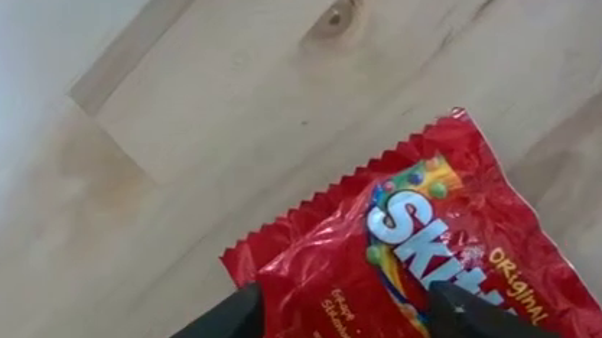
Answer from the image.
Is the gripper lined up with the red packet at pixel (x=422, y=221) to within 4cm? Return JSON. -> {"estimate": true}
